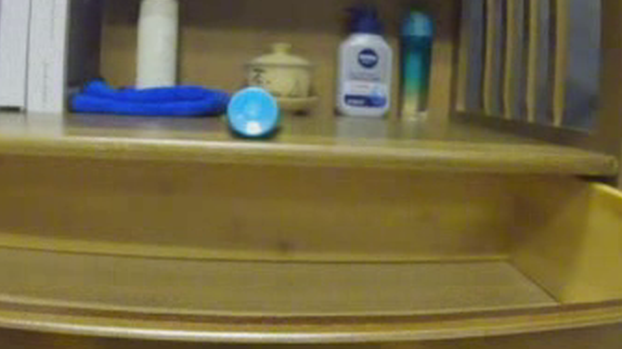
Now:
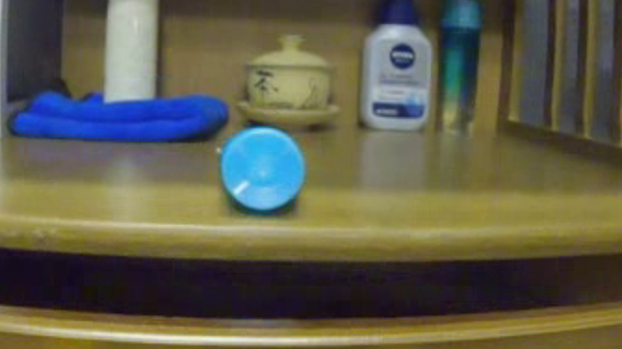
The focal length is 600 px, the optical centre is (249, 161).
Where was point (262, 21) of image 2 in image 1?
[259, 30]
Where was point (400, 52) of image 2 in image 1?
[366, 55]
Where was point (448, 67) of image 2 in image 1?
[407, 67]
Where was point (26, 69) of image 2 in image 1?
[78, 64]
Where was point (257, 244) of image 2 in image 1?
[246, 152]
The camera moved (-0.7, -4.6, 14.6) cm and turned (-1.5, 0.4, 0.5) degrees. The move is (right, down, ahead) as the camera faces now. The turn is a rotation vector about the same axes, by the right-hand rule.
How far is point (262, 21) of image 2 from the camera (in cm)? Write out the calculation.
Match in image 1: (259, 30)
Lens distortion: too large to triangulate
Estimated depth ≈ 52.7 cm
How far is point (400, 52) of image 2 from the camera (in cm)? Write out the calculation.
Match in image 1: (366, 55)
Lens distortion: too large to triangulate
Estimated depth ≈ 49.9 cm
